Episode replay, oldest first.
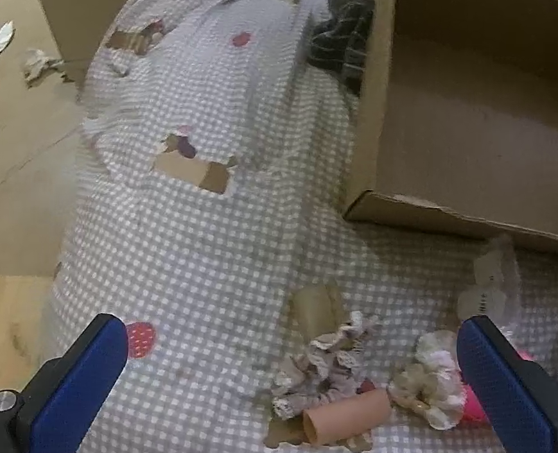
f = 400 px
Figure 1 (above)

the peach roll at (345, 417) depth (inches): 8
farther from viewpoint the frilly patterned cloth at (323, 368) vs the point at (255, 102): point at (255, 102)
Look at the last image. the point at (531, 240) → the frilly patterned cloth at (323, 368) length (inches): 6
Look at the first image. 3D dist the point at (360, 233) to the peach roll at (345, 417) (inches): 5
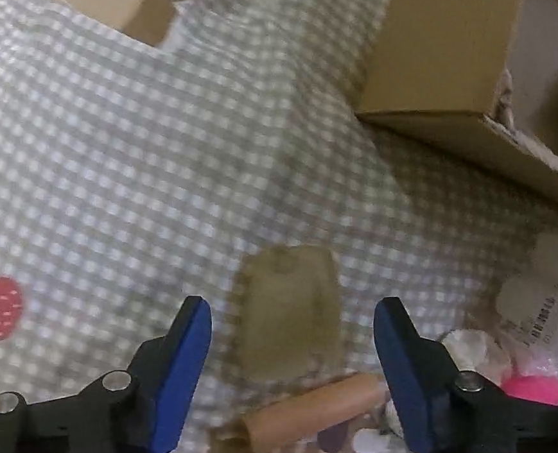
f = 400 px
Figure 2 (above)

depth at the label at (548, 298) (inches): 5
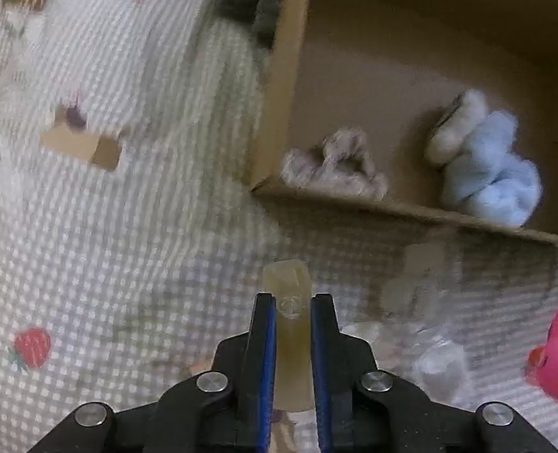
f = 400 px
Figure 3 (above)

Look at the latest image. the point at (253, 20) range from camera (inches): 12
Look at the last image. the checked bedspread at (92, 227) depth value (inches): 9
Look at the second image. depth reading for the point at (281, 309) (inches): 5
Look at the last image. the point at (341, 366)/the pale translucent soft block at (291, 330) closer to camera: point at (341, 366)
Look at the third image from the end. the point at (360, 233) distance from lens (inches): 11
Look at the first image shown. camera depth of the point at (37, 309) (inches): 23
